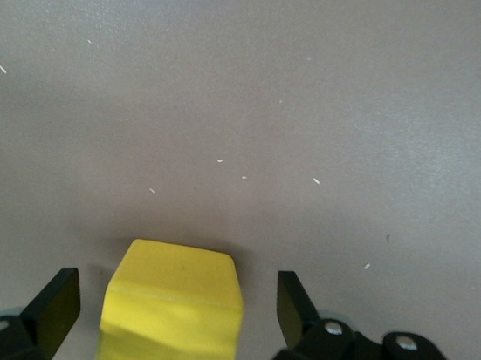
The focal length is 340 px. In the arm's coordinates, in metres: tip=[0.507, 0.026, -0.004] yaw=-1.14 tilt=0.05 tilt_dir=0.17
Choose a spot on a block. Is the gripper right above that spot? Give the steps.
Block: pixel (173, 303)
Going straight down, the gripper lands at: (181, 279)
Offset right in the picture: about -0.001 m
Offset up in the picture: about 0.015 m, ignoring height (the point only appears below the landing spot because of the viewpoint)
Picture right, in the arm's axes = (cos(yaw), sin(yaw)) = (cos(-1.14), sin(-1.14)) = (0.418, -0.909)
Picture up, in the arm's axes = (-sin(yaw), cos(yaw)) = (0.909, 0.418)
Move = offset right * picture right + offset up * picture up = -0.001 * (0.418, -0.909) + 0.015 * (0.909, 0.418) = (0.013, 0.007) m
New position = tip + move = (0.507, 0.026) + (0.013, 0.007) = (0.520, 0.033) m
Length of the move = sqrt(0.013^2 + 0.007^2) = 0.015 m
Lined up (within 0.02 m)? 0.015 < 0.02, so yes
